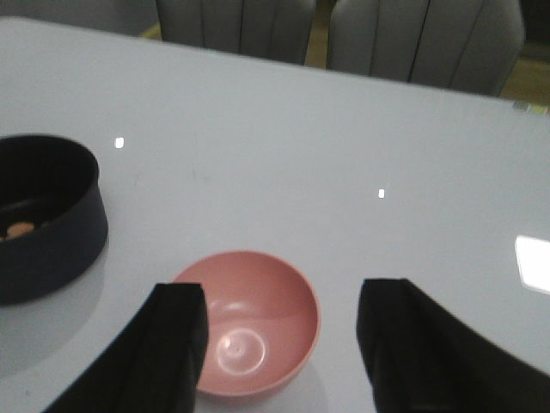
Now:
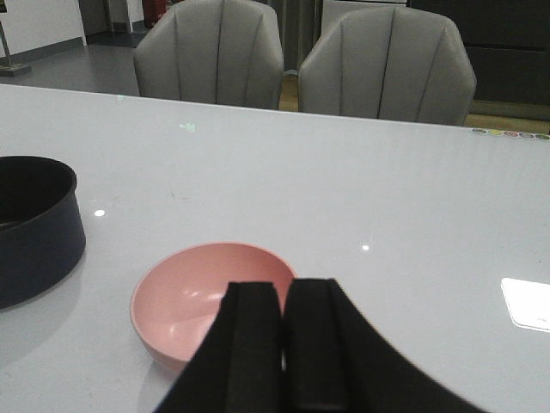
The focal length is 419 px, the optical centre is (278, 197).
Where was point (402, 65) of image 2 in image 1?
[445, 13]
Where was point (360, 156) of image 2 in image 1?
[390, 132]
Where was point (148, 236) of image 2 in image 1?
[169, 222]
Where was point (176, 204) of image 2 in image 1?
[197, 184]
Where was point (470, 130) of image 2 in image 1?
[511, 105]
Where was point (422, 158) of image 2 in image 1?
[457, 138]
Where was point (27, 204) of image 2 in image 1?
[49, 184]
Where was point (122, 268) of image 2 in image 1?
[144, 260]
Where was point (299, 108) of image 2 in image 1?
[327, 59]
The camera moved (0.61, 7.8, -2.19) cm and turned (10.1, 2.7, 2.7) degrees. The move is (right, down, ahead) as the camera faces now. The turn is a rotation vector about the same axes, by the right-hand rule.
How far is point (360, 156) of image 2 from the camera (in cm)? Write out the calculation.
Match in image 1: (390, 132)
Lens distortion: small
With the camera's turn undone = (390, 132) rotated by (-10.1, -2.7, -2.7) degrees = (366, 202)
Disparity in y = 202 - 156 = 46 px
Pixels from centre = 202 - 197 = 5 px
Depth = (focal length * move down - pixels from centre * move ahead) / disparity = (419 * 7.8 - 5 * (-2.19)) / 46 = (3268.2 - (-10.95)) / 46 = 3279.15 / 46 = 71.3 cm
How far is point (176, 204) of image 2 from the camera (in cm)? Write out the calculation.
Match in image 1: (197, 184)
Lens distortion: small
With the camera's turn undone = (197, 184) rotated by (-10.1, -2.7, -2.7) degrees = (176, 263)
Disparity in y = 263 - 204 = 59 px
Pixels from centre = 263 - 197 = 66 px
Depth = (focal length * move down - pixels from centre * move ahead) / disparity = (419 * 7.8 - 66 * (-2.19)) / 59 = (3268.2 - (-144.54)) / 59 = 3412.74 / 59 = 57.8 cm
